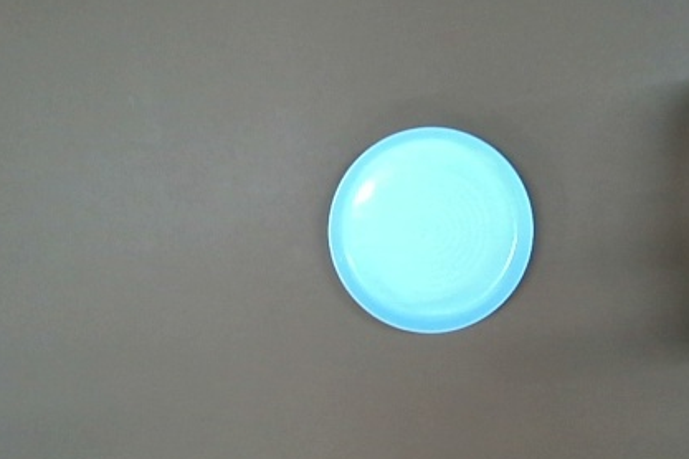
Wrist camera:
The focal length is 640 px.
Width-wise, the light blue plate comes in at 186 mm.
